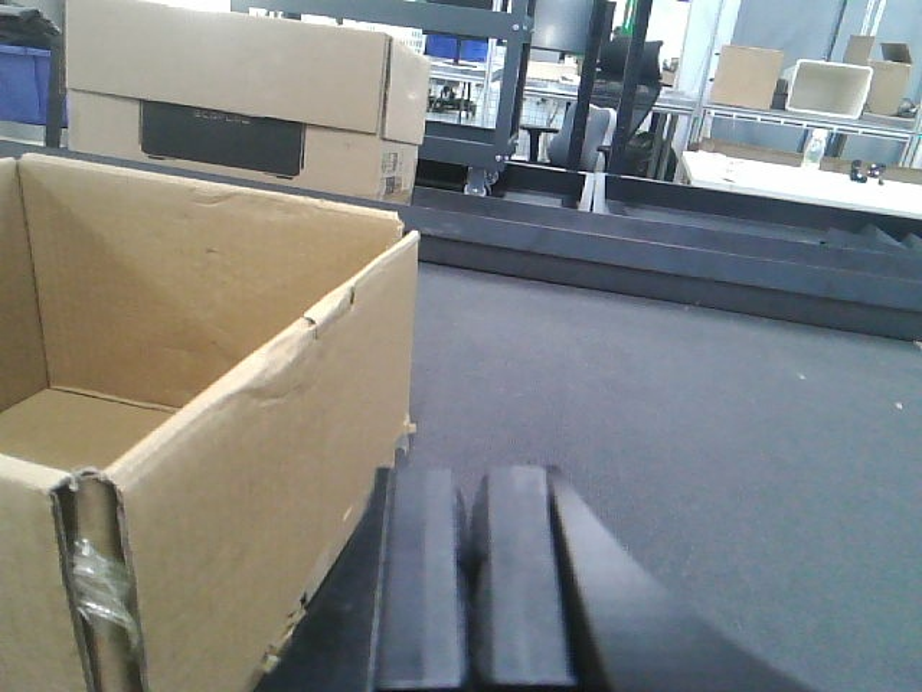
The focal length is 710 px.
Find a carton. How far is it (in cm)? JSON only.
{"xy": [314, 107], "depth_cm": 102.9}
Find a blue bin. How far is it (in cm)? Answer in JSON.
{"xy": [15, 64], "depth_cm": 162.5}
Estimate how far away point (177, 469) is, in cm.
24.1
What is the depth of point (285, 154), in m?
1.070
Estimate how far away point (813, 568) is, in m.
0.505
